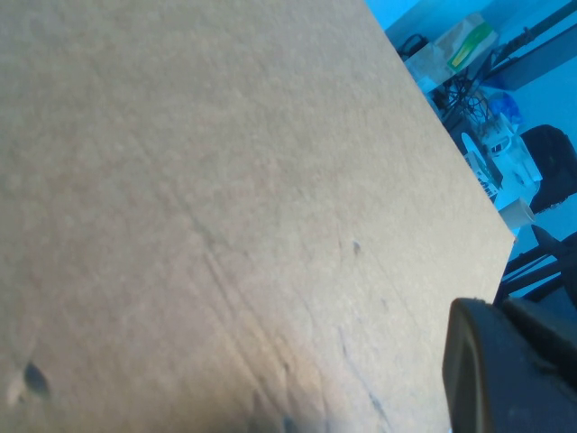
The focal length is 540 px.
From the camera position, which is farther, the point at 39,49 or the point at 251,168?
the point at 251,168

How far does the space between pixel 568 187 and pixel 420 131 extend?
2349 millimetres

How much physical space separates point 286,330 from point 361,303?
1.62 inches

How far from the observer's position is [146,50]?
15.6 cm

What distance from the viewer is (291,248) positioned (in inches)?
6.46

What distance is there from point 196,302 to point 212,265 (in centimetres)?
1.2

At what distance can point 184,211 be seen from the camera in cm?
13.8

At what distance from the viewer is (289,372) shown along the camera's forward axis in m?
0.139

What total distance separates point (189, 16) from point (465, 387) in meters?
0.142

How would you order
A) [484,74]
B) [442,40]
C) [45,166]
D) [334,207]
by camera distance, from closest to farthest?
[45,166] → [334,207] → [442,40] → [484,74]

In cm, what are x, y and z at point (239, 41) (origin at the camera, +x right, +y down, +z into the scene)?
(-1.6, -6.6, 19.8)

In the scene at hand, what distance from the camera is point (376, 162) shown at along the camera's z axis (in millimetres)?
239

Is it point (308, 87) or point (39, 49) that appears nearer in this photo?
point (39, 49)

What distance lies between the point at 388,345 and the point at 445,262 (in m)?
0.079

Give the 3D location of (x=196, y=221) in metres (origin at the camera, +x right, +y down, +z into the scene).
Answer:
(-0.022, 0.000, 0.139)

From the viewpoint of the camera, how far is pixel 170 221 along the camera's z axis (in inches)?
5.23

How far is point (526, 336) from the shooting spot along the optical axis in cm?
9.6

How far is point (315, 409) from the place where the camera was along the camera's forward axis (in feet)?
0.459

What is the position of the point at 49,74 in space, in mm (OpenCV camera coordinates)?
(-53, -34, 126)

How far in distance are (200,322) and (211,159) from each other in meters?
0.051

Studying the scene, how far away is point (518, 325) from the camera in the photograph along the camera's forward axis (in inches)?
3.97

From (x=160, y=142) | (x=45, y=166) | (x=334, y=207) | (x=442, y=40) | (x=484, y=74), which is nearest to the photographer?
(x=45, y=166)

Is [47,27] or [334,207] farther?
[334,207]
